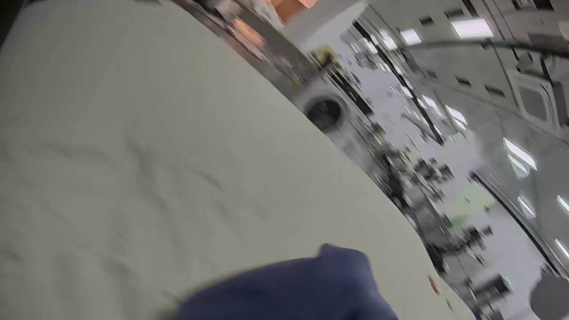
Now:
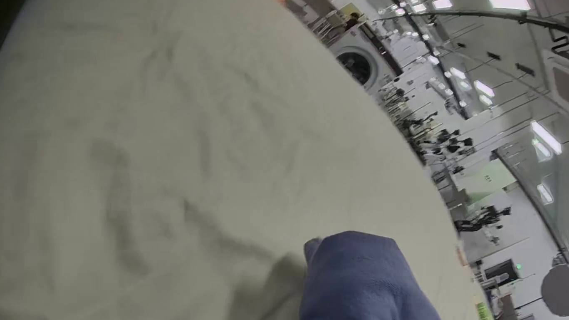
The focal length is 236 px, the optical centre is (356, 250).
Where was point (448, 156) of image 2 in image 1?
[427, 185]
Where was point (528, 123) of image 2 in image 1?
[502, 143]
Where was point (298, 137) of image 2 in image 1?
[254, 218]
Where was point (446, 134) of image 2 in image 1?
[423, 163]
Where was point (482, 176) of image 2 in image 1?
[462, 199]
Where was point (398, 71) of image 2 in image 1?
[368, 110]
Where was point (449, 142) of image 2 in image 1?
[426, 171]
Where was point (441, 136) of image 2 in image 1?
[418, 166]
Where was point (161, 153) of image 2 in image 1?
[153, 259]
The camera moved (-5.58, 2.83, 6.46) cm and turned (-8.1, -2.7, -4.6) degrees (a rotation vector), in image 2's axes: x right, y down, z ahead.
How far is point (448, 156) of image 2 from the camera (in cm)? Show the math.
Match in image 1: (427, 185)
Lens distortion: too large to triangulate
Estimated depth: about 478.7 cm
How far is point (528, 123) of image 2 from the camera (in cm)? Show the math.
Match in image 1: (502, 143)
Lens distortion: too large to triangulate
Estimated depth: about 569.2 cm
